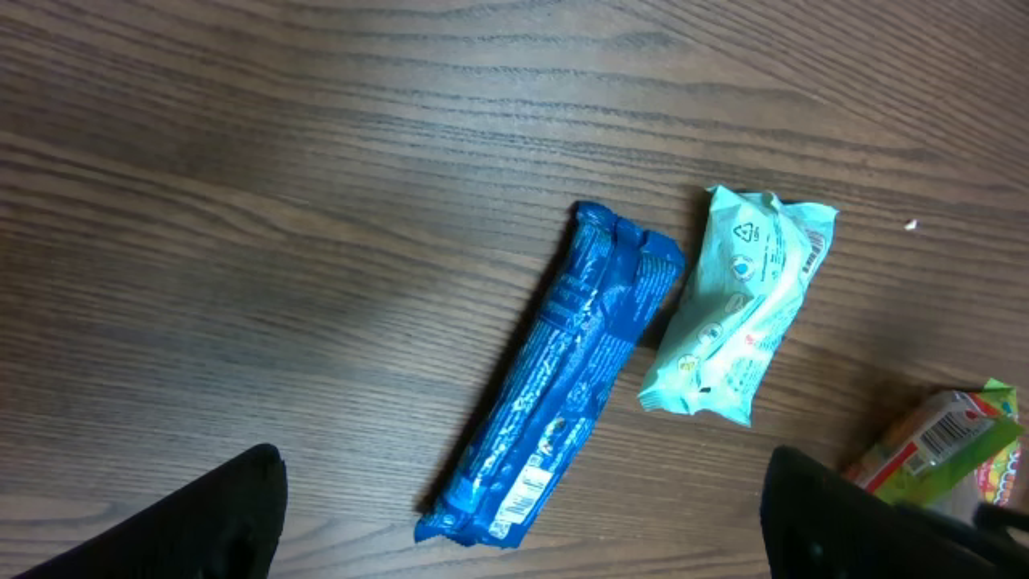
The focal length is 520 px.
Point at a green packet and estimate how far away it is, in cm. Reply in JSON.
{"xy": [959, 431], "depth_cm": 34.0}
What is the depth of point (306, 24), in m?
0.207
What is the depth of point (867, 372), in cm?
34.1
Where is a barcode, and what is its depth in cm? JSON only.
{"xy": [534, 476], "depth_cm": 26.9}
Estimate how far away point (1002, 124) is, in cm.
30.6
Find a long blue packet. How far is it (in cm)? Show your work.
Location: (627, 262)
Opposite edges: (477, 542), (636, 226)
Apparent size = √((636 - 477)² + (542 - 226)²) = 354 px
Actual size ≈ 18.5 cm
Distance from the camera = focal length · actual size / apparent size = 520 · 18.5 / 354 = 27.2 cm
